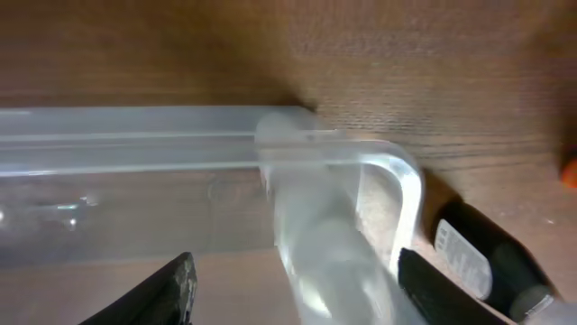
Question: So is the white label at 482,257 further from the camera than 10 centimetres, would you say? Yes or no?
Answer: Yes

Question: the depth at pixel 508,179?
Answer: 23.7 centimetres

Question: distance from pixel 235,25 to the white label at 482,257?
Answer: 21.2 centimetres

Question: For pixel 142,26 and pixel 439,102, whose distance to the camera is larger?
Answer: Pixel 439,102

Question: What distance separates pixel 448,130 from the camera?
Answer: 20.9 centimetres

